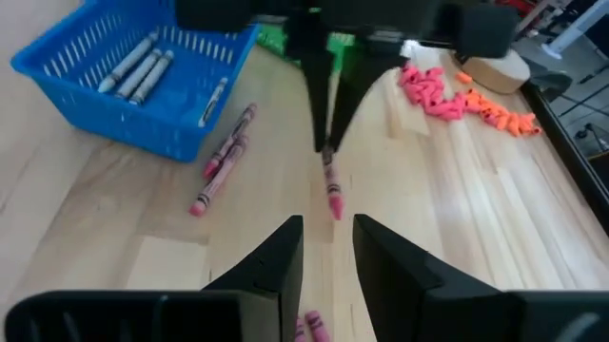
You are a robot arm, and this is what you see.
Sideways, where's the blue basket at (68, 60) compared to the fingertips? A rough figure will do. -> 7 inches to the left
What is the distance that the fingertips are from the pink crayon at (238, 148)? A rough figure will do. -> 6 inches
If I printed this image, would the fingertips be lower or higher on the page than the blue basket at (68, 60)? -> Lower
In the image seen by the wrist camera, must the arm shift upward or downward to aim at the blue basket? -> Up
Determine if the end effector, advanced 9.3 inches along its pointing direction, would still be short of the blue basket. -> No
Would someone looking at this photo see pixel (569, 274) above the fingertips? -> No
